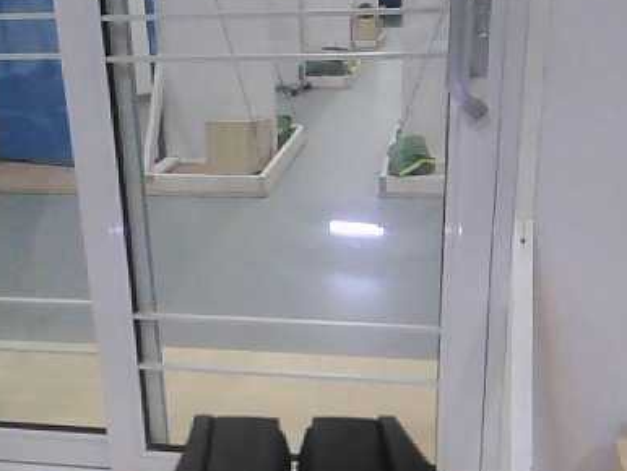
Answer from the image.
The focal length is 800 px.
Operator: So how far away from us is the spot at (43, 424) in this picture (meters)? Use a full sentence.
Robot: From where the picture was taken, the spot at (43, 424) is about 1.66 m away.
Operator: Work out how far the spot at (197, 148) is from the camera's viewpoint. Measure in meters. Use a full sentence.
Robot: The distance from the camera to the spot at (197, 148) comes out to 1.39 m.
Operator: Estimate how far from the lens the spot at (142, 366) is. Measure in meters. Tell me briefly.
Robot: The depth of the spot at (142, 366) is 1.52 m.
